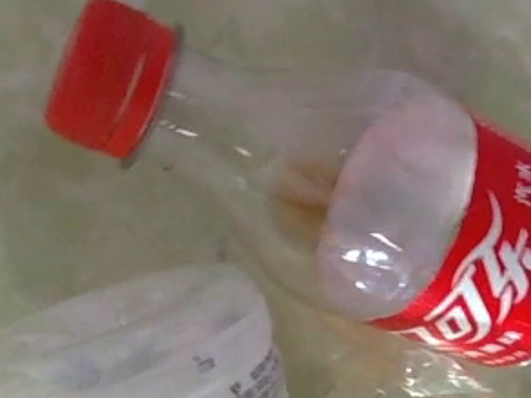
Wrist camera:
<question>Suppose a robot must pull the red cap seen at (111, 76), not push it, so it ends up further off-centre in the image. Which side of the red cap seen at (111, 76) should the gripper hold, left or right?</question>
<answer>left</answer>
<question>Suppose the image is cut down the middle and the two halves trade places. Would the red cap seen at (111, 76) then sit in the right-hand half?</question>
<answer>yes</answer>
